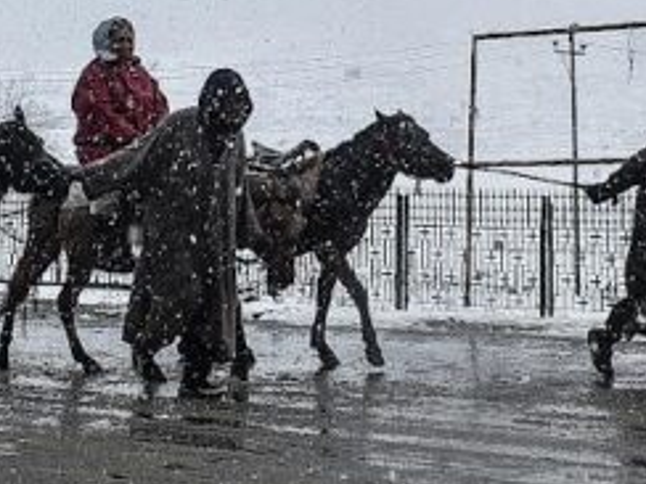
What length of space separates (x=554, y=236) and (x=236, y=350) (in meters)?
11.5

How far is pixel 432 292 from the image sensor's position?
92.8ft

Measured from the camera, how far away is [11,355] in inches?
648

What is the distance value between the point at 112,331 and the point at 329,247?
457 centimetres

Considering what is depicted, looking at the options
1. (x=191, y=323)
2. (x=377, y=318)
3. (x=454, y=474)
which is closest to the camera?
(x=454, y=474)

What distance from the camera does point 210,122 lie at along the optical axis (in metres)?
13.4

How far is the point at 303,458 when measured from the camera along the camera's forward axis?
9.81m

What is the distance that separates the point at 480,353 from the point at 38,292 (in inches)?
442

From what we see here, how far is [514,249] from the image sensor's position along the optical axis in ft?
88.8

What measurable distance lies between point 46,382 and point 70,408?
1.82m

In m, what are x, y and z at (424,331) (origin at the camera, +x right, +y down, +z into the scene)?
(0.96, 0.85, 20.22)

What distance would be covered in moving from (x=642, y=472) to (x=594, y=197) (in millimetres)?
4950

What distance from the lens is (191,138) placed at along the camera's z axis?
1356 centimetres

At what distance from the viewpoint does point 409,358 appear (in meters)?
16.7

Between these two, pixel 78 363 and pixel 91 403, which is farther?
pixel 78 363

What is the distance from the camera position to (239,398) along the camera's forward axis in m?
12.9

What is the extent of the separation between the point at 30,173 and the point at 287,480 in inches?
218

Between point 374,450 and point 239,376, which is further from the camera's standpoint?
point 239,376

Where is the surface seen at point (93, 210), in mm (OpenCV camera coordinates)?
(-1610, -223, 14929)

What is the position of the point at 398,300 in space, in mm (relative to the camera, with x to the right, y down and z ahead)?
(875, 677, 24842)

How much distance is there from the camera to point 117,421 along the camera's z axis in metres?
11.4

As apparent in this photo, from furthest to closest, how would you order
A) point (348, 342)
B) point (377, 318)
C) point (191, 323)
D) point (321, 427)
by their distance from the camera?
point (377, 318) > point (348, 342) > point (191, 323) > point (321, 427)

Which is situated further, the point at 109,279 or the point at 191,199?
the point at 109,279
